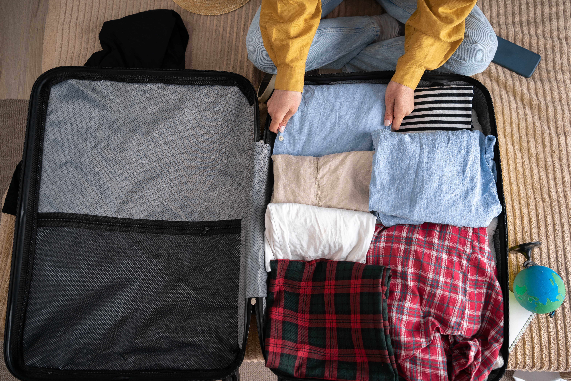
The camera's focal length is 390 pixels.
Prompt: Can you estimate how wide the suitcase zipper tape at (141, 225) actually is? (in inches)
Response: Approximately 0.9 in.

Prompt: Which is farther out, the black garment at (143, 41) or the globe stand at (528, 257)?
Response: The black garment.

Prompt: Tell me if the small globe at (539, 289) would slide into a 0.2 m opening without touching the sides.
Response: yep

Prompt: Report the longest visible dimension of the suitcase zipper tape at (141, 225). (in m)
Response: It comes to about 0.469 m.

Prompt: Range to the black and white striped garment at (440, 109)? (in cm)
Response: That's 88.7 cm.

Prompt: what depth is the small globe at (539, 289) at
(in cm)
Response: The depth is 86.5 cm.

